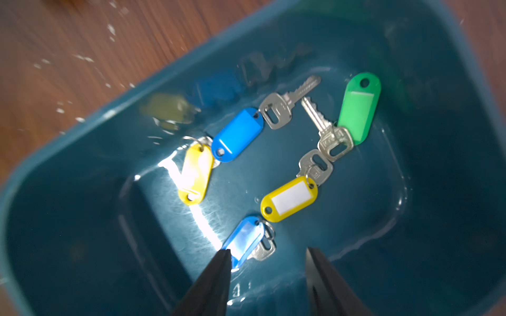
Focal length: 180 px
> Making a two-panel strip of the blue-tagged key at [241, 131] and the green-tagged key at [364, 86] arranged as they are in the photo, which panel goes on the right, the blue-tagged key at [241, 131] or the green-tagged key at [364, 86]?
the green-tagged key
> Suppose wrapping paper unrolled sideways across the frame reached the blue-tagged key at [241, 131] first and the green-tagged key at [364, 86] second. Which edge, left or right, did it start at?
left
